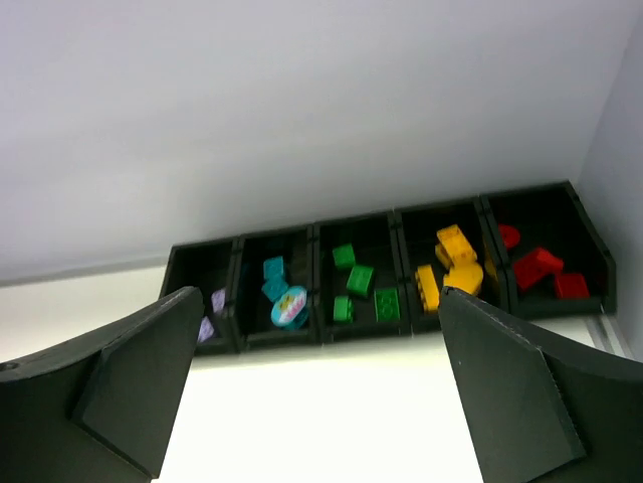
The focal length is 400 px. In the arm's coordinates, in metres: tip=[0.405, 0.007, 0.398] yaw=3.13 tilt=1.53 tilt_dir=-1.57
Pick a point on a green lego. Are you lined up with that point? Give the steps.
Green lego: at (387, 306)
Spot straight below the gripper: (402, 467)
Error right in the image ≈ 0.005 m, ignoring height (the point only appears left of the landing spot because of the viewpoint)
Error up in the image ≈ 0.195 m
Image right, in the arm's axes = (cos(yaw), sin(yaw)) = (cos(3.13), sin(3.13)) = (-1.000, 0.012)
Image up, in the arm's axes = (-sin(yaw), cos(yaw)) = (-0.012, -1.000)
Move = error right · image right + error up · image up = 0.005 · (-1.000, 0.012) + 0.195 · (-0.012, -1.000) = (-0.007, -0.195) m
Target = tip + move = (0.405, 0.007) + (-0.007, -0.195) = (0.398, -0.188) m
Length of the move = √((-0.007)² + (-0.195)²) = 0.195 m
Lined up (within 0.02 m)? 0.195 ≥ 0.02, so no
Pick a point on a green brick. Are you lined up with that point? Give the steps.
Green brick: at (343, 311)
Spot straight below the gripper: (402, 467)
Error right in the image ≈ -0.056 m
Error up in the image ≈ 0.188 m
Image right, in the arm's axes = (cos(yaw), sin(yaw)) = (cos(3.13), sin(3.13)) = (-1.000, 0.012)
Image up, in the arm's axes = (-sin(yaw), cos(yaw)) = (-0.012, -1.000)
Move = error right · image right + error up · image up = -0.056 · (-1.000, 0.012) + 0.188 · (-0.012, -1.000) = (0.054, -0.189) m
Target = tip + move = (0.405, 0.007) + (0.054, -0.189) = (0.459, -0.182) m
Length of the move = √(0.054² + (-0.189)²) = 0.197 m
Lined up (within 0.02 m)? 0.197 ≥ 0.02, so no
